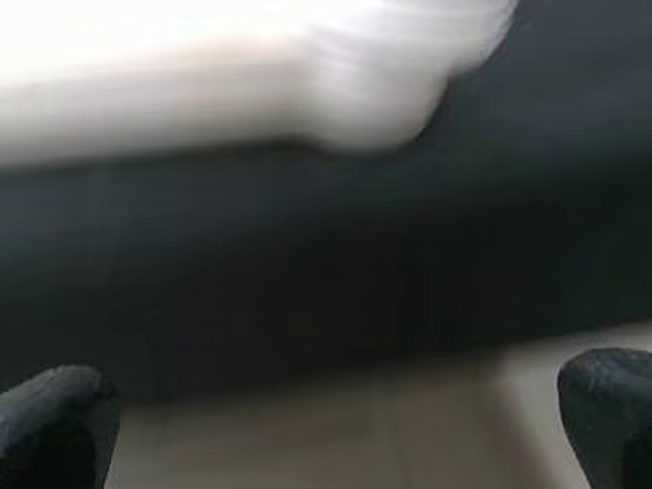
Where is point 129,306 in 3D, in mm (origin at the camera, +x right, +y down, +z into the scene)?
(-50, 16, 178)

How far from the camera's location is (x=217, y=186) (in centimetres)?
18.6

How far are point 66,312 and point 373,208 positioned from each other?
0.276ft

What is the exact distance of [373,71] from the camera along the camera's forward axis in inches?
7.71

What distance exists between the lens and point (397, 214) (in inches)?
7.71

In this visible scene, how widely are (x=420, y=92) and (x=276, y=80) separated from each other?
40 millimetres

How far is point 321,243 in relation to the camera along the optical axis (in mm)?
192

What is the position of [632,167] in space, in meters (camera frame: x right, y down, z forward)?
(0.093, -0.023, 0.223)

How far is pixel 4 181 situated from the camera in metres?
0.177

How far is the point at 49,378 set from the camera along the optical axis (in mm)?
85

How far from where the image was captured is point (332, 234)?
0.631ft

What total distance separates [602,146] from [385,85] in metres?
0.074

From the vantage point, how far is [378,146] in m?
0.196

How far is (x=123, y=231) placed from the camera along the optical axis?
175mm

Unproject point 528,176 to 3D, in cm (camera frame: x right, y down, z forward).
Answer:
(5.8, -1.9, 21.0)
